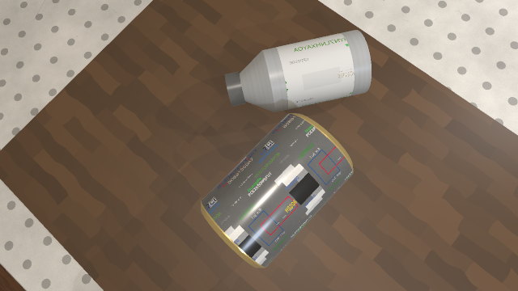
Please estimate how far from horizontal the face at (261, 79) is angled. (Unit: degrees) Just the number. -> 36
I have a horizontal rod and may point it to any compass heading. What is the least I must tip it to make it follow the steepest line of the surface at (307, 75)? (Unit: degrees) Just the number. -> 28
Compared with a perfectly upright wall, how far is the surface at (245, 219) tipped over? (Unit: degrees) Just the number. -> 87
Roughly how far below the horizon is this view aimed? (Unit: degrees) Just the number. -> 77
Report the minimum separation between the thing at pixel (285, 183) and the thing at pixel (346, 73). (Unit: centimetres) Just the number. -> 1
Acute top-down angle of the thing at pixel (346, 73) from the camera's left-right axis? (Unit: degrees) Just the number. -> 12
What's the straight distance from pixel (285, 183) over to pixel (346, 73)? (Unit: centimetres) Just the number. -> 11
